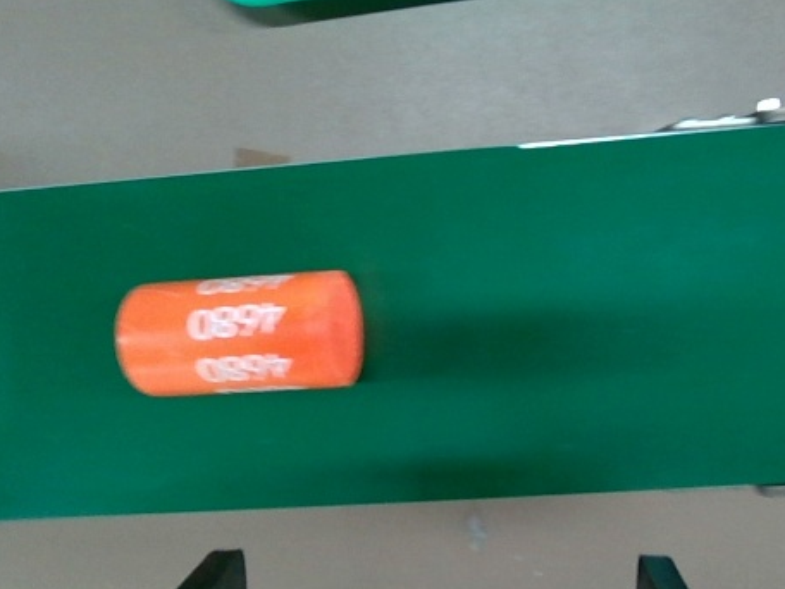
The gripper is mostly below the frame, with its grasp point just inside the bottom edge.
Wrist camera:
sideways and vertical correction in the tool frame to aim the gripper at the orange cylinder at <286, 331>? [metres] In gripper coordinates, pointing the fingers straight at the orange cylinder at <286, 331> calls for a shift of 0.064 metres left and 0.049 metres up.
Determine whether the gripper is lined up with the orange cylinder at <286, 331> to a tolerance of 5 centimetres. no
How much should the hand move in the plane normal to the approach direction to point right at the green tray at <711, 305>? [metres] The alignment correction needed for the green tray at <711, 305> in the tool frame is 0.102 metres right and 0.057 metres up.
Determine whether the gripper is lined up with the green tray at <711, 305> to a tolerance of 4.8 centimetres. no
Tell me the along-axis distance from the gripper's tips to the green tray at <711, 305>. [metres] Moving straight along its axis, the tool tip reaches the level of the green tray at <711, 305> after 0.114 metres.
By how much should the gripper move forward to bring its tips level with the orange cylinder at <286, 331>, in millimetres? Ignoring sideways offset, the orange cylinder at <286, 331> is ahead of the fingertips along the gripper's axis by 89 millimetres.
